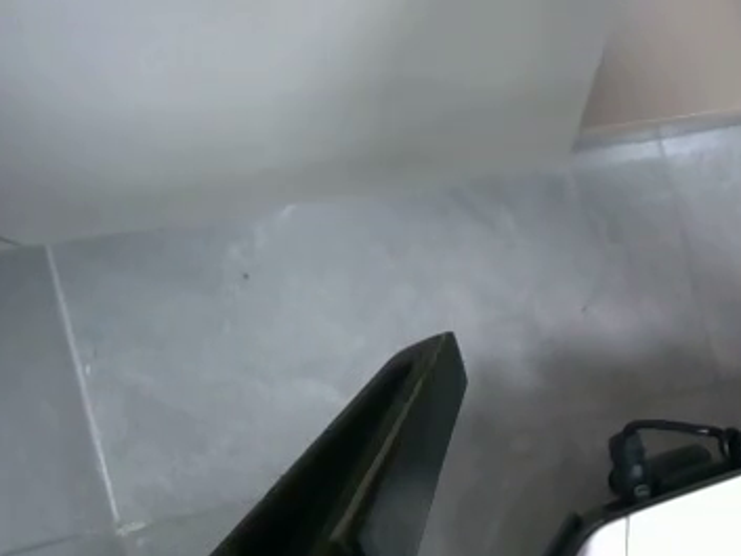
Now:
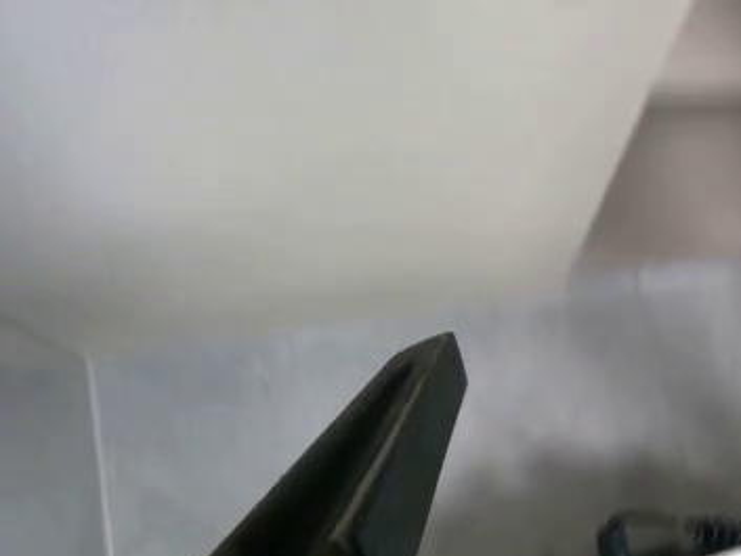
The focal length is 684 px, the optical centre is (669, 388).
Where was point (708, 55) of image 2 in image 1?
out of view
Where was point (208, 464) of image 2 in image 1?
[193, 361]
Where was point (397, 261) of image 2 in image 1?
[364, 127]
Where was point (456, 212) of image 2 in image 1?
[422, 63]
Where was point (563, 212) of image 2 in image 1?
[559, 61]
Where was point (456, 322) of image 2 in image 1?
[453, 198]
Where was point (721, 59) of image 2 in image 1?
out of view
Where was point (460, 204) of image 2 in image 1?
[426, 51]
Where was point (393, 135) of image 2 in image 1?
out of view
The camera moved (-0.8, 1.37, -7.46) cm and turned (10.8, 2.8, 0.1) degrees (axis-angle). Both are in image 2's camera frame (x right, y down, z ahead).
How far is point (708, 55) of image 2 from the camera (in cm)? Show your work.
Same point in image 1: out of view, so can't triangulate
Depth by eye ≈ 40.4 cm
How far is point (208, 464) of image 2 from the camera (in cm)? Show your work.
Same point in image 1: (193, 361)
Lens distortion: small
Without the rotation = (193, 361) rotated by (-10.8, -2.8, -0.1) degrees = (136, 493)
Disparity in x = 136 − 208 = -72 px
Pixels from centre = 136 − 669 = -533 px
Depth = (focal length × move right − pixels from centre × move ahead) ÷ disparity = (684 × (-0.8) − (-533) × (-7.46)) ÷ (-72) = (-547.2 − 3976.18) ÷ (-72) = -4523.38 ÷ (-72) = 62.8 cm
